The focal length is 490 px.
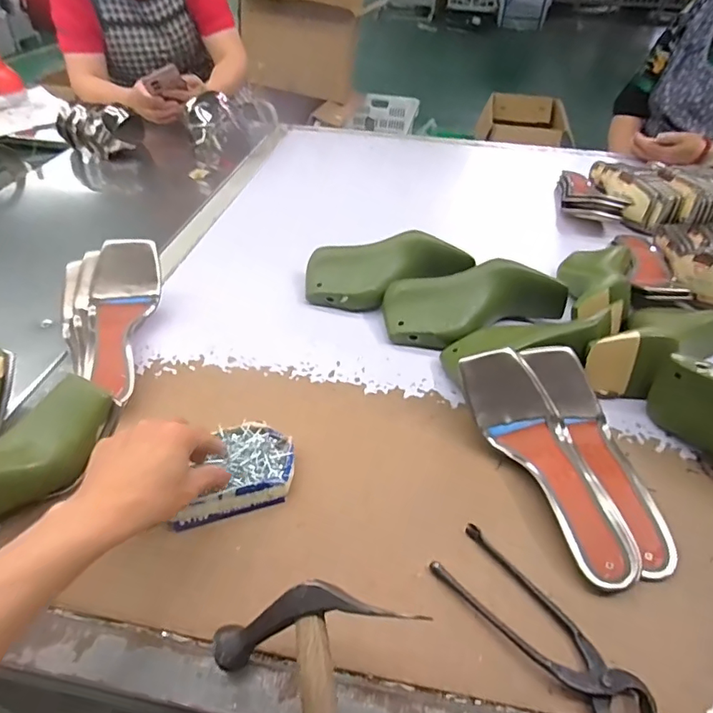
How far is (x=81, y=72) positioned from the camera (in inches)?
52.15

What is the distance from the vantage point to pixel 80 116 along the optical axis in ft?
3.443

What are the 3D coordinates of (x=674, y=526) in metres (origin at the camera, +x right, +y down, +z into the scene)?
(0.286, 0.153, 0.441)

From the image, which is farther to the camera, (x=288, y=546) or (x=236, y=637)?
(x=288, y=546)

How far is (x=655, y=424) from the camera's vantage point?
54.0 cm

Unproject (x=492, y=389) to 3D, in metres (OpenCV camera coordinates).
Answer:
(0.138, 0.033, 0.498)

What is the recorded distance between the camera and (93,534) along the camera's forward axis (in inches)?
11.98

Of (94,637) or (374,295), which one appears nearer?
(94,637)

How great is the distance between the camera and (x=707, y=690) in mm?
346

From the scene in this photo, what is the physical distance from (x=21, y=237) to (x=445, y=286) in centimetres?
81.9

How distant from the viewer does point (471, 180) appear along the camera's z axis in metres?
1.086

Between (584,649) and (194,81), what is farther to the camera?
(194,81)

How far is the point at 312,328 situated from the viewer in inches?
25.56

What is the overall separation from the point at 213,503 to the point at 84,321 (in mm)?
315

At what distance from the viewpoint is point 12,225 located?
3.042ft

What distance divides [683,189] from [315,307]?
67.1 centimetres

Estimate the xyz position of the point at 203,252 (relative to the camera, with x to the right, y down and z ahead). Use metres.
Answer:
(-0.243, -0.164, 0.775)

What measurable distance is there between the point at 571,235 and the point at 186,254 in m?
0.685

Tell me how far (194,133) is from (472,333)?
774 mm

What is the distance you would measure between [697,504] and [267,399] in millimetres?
439

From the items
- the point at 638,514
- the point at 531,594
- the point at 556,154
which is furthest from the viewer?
the point at 556,154

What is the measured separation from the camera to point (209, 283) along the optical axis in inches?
28.04

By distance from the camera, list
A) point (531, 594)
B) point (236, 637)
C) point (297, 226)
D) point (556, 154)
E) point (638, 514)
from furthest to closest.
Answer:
point (556, 154) > point (297, 226) > point (638, 514) > point (531, 594) > point (236, 637)
